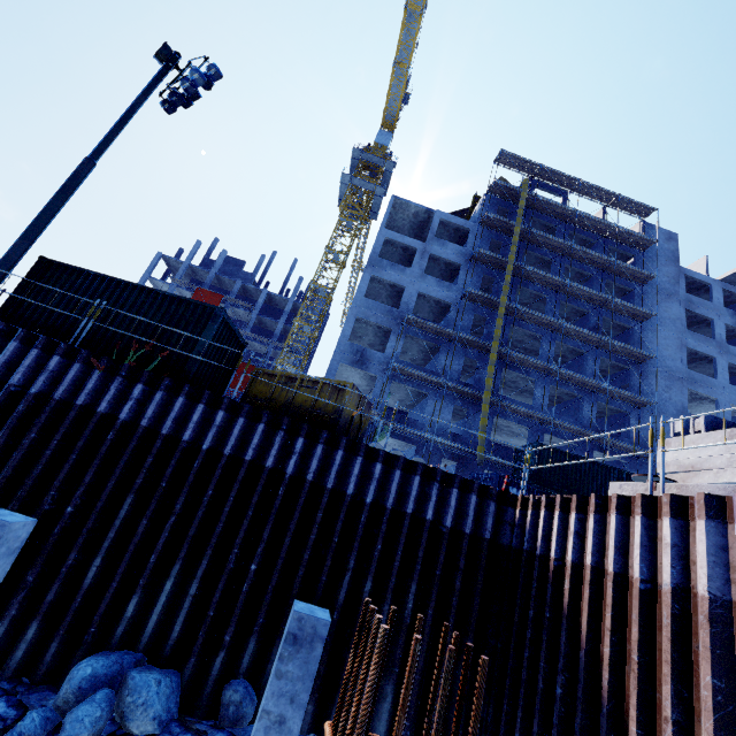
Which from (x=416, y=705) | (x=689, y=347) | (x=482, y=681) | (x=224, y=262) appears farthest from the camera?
(x=224, y=262)

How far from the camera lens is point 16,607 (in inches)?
277

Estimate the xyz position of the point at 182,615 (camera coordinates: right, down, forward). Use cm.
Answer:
(-373, 498, 740)

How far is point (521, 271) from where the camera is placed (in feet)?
101

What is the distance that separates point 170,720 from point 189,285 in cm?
5279

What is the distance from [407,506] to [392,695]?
12.0ft

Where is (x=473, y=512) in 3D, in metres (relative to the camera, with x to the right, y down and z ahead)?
(2.57, 3.53, 8.99)

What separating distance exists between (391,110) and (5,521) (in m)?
57.6

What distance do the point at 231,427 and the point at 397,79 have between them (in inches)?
2064

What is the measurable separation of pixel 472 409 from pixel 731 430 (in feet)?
62.7

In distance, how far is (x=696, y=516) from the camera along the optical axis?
198 inches

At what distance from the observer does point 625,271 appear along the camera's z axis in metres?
32.7

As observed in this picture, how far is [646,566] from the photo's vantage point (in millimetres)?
5465

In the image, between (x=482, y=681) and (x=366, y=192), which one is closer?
(x=482, y=681)

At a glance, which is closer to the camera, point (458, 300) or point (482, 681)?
point (482, 681)

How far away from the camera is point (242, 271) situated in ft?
193

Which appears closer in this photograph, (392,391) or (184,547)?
(184,547)

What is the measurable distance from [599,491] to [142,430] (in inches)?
906

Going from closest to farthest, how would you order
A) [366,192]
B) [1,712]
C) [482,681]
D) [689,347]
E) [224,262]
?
1. [482,681]
2. [1,712]
3. [689,347]
4. [366,192]
5. [224,262]

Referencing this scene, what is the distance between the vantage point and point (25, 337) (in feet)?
28.5

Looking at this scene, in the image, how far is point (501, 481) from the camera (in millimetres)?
20062

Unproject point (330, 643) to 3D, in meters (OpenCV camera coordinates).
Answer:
(-0.78, 5.72, 7.65)

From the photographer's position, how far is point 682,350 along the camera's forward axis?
32.0 metres
